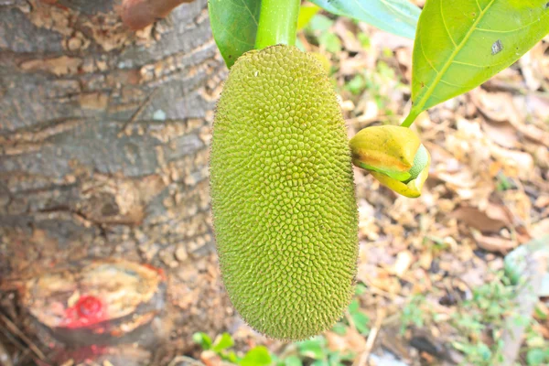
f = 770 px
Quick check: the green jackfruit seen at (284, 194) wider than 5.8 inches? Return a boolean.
False
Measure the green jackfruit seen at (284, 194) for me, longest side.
~8.7 inches.
